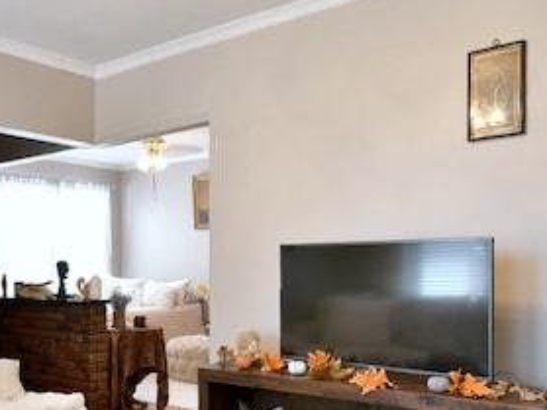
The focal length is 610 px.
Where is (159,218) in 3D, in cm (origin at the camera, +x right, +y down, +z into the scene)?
(-174, 21, 902)

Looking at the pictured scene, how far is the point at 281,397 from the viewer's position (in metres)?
3.50

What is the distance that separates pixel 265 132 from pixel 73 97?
161 centimetres

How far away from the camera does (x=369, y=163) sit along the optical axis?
11.3 feet

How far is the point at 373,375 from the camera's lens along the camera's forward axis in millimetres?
2740

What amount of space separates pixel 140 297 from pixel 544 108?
5.96 m

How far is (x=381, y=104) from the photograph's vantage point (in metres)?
3.44

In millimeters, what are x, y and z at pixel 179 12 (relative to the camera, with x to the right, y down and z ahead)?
(-580, -1129, 3699)

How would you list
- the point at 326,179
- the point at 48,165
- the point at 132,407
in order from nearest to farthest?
the point at 326,179
the point at 132,407
the point at 48,165

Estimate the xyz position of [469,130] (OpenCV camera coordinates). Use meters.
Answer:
(0.91, -0.34, 3.20)

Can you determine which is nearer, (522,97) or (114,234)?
(522,97)

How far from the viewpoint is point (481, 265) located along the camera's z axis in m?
2.76

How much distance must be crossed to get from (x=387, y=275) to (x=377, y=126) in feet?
2.87

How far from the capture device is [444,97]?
3.28 m

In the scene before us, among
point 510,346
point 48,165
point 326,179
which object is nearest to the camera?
point 510,346

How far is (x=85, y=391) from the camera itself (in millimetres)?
4421

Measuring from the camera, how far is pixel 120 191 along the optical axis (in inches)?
369

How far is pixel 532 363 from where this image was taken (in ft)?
9.68

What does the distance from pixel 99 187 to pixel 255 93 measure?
5.79 meters

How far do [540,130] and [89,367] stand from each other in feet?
10.9

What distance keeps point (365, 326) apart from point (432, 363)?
0.35m

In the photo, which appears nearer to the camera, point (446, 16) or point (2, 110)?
point (446, 16)

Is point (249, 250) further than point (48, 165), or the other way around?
point (48, 165)
